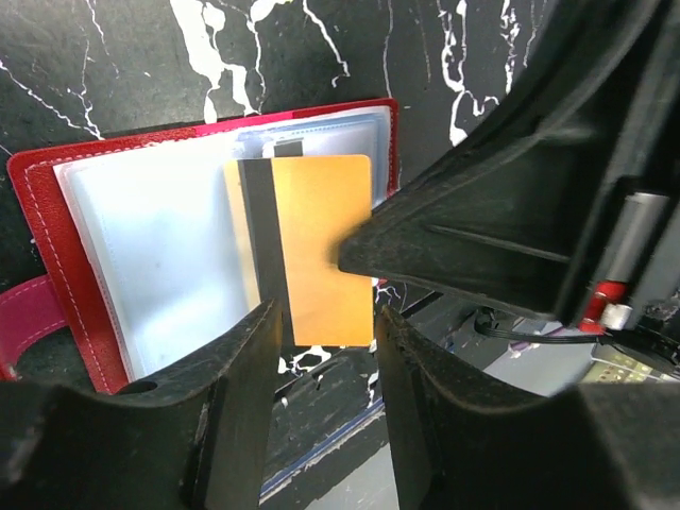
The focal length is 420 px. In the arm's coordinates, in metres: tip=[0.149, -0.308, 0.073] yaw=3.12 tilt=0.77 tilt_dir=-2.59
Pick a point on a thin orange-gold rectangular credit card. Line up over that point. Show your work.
Thin orange-gold rectangular credit card: at (293, 206)
Spot straight below the gripper: (278, 275)
Error right in the picture ≈ 0.005 m
Error up in the picture ≈ 0.030 m
Picture right, in the arm's axes = (cos(yaw), sin(yaw)) = (cos(3.12), sin(3.12)) = (-1.000, 0.022)
Picture up, in the arm's axes = (-sin(yaw), cos(yaw)) = (-0.022, -1.000)
Move = error right × picture right + error up × picture up = 0.005 × (-1.000, 0.022) + 0.030 × (-0.022, -1.000) = (-0.006, -0.030) m
Target = tip + move = (0.149, -0.308) + (-0.006, -0.030) = (0.143, -0.338) m
Length of the move = √((-0.006)² + (-0.030)²) = 0.031 m
Lined up before the move (within 0.02 m)? 0.031 ≥ 0.02, so no
